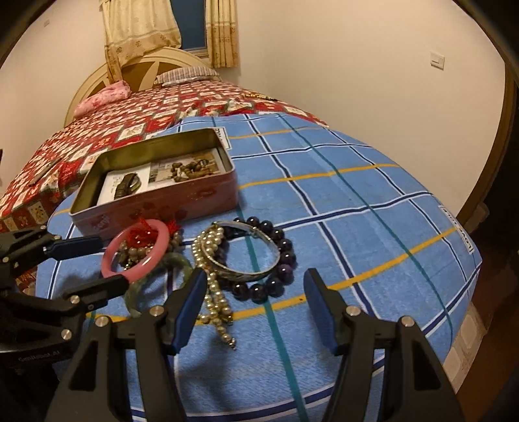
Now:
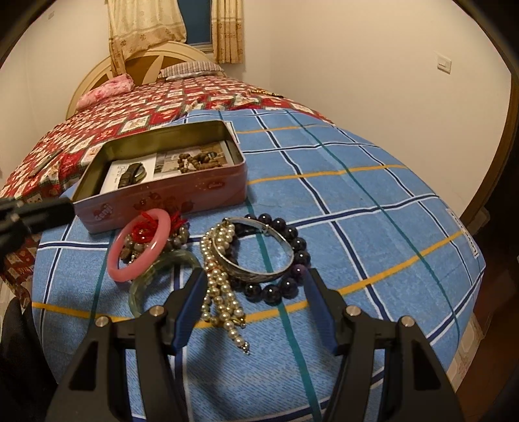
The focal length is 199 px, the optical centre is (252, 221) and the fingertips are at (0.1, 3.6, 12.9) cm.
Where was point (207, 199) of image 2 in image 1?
[199, 206]
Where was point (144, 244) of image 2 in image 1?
[138, 249]
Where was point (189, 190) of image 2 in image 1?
[182, 199]
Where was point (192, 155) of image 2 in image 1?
[185, 164]
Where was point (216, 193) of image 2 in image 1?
[208, 200]
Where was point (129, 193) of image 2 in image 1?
[125, 204]
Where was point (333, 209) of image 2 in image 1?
[321, 210]
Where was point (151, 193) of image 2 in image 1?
[146, 203]
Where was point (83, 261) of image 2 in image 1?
[83, 265]
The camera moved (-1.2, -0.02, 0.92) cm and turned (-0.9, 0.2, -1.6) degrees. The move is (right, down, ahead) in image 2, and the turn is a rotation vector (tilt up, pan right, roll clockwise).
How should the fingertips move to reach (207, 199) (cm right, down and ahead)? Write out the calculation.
Match in image 1: (199, 206)
Lens distortion: small
With the camera's turn undone = (199, 206) rotated by (0.9, -0.2, 1.6) degrees = (199, 201)
Parallax in x = 199 - 207 = -8 px, too small to triangulate
Depth by eye ≈ 19.5 cm
Right of the camera = (x - centre x) · depth / focal length = (207 - 252) · 19.5 / 199 = -4.4 cm
Down from the camera = (y - centre y) · depth / focal length = (199 - 221) · 19.5 / 199 = -2.2 cm
From the fingertips = (right, down, depth) - fingertips = (-4.4, -2.2, 19.5) - (0.1, 3.6, 12.9) = (-4.5, -5.8, 6.6) cm
Between the fingers? no
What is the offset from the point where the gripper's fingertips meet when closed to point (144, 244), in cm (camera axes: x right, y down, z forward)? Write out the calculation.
Match in image 1: (138, 249)
Lens distortion: too large to triangulate
Depth by eye ≈ 14.9 cm
Right of the camera ≈ -9.1 cm
Down from the camera ≈ 2.0 cm
From the fingertips = (right, down, depth) - fingertips = (-9.1, 2.0, 14.9) - (0.1, 3.6, 12.9) = (-9.2, -1.6, 2.0) cm
Between the fingers? no
